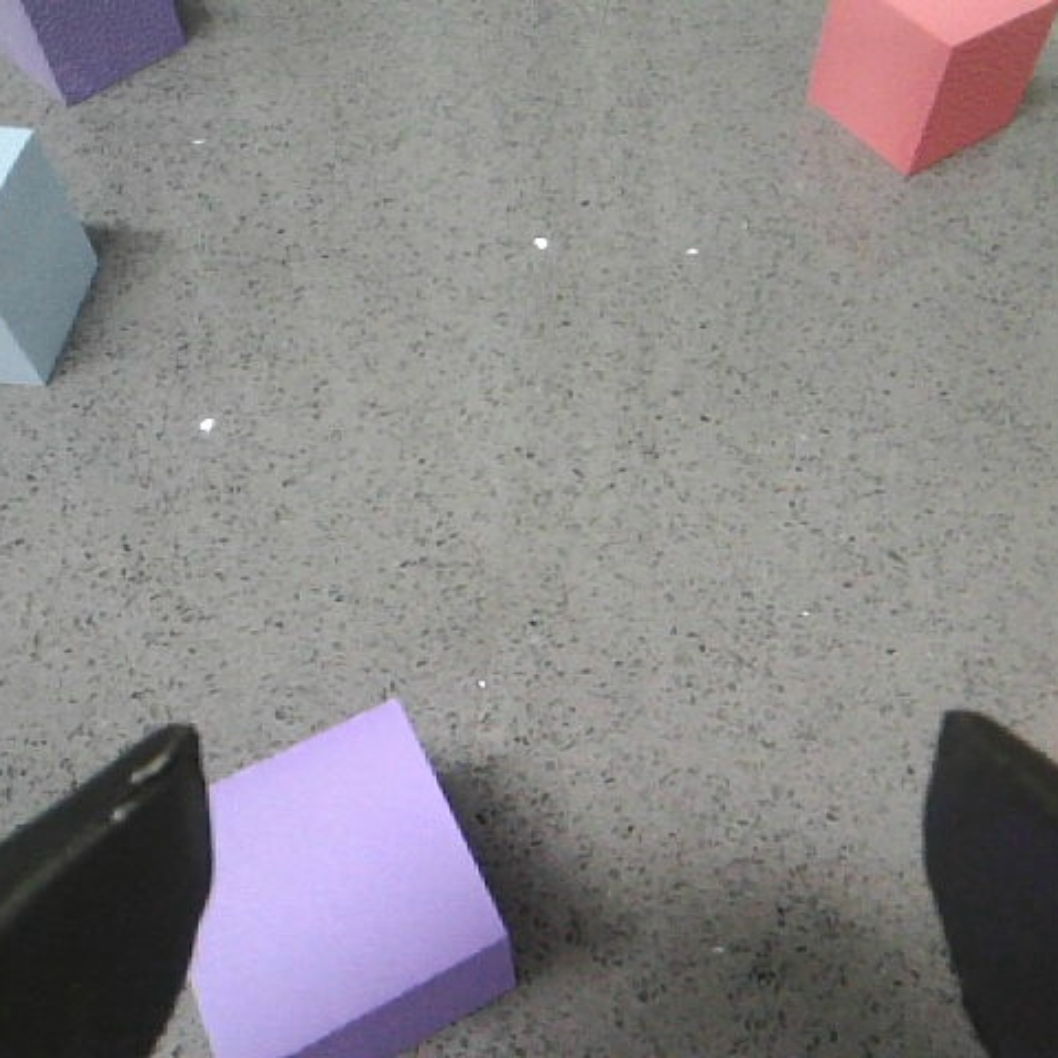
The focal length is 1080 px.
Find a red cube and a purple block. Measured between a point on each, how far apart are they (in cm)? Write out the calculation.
Red cube: at (920, 78), depth ≈ 41.5 cm
Purple block: at (78, 45), depth ≈ 44.4 cm
Gap across the image ≈ 33.3 cm
Depth gap = 44.4 - 41.5 = 2.9 cm
Total distance = √(gap across the image² + depth gap²) = √(33.3² + 2.9²) = 33.4 cm
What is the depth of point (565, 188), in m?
0.437
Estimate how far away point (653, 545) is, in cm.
34.7
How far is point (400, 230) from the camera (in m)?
0.423
